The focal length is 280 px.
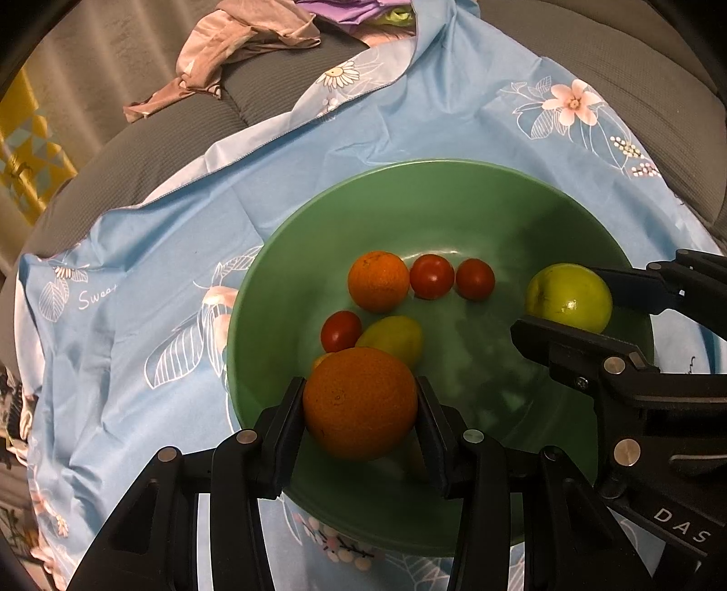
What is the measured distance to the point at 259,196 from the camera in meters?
0.31

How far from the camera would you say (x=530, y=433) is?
13.0 centimetres

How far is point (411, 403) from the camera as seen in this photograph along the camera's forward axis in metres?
0.10

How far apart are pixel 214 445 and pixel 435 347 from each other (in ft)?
0.58

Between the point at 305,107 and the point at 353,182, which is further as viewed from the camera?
the point at 305,107

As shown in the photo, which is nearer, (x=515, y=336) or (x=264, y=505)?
(x=515, y=336)

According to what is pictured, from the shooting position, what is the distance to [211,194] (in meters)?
0.37

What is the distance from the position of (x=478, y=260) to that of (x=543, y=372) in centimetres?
8.8

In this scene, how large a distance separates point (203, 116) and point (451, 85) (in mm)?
427

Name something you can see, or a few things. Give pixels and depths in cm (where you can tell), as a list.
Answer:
- yellow-green fruit [390, 338]: 15.4 cm
- grey sofa [149, 137]
- blue floral cloth [136, 281]: 30.6 cm
- green bowl [453, 196]: 17.3 cm
- large orange [360, 403]: 9.1 cm

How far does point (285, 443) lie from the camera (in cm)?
7.7

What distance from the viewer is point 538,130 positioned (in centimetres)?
31.3

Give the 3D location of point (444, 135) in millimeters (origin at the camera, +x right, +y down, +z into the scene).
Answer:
(119, -257, 339)

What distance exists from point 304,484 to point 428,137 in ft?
1.38

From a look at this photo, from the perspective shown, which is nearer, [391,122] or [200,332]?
[200,332]

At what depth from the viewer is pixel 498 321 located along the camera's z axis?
17.5 centimetres

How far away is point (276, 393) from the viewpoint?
0.13m

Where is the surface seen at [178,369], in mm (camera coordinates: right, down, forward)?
(-150, 47, 190)
